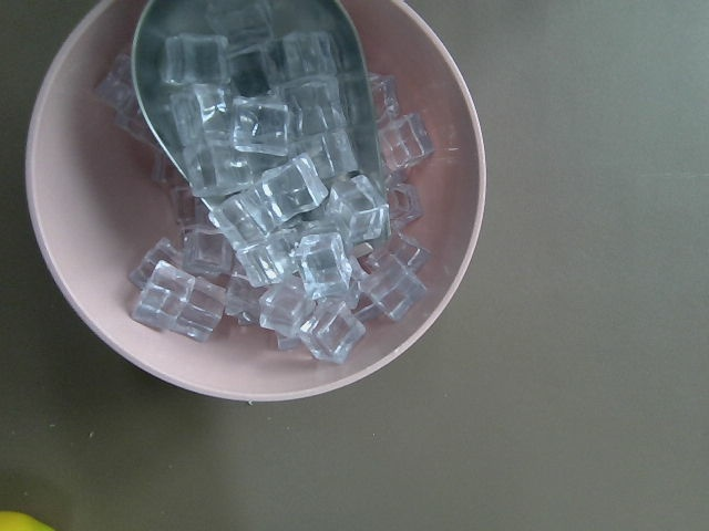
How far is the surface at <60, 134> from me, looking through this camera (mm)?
Approx. 226 mm.
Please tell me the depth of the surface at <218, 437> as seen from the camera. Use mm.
Approx. 329 mm.
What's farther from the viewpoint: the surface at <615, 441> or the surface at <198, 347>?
The surface at <615, 441>.
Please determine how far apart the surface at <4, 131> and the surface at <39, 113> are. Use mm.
Approx. 117 mm.
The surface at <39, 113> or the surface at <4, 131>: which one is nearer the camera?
The surface at <39, 113>.
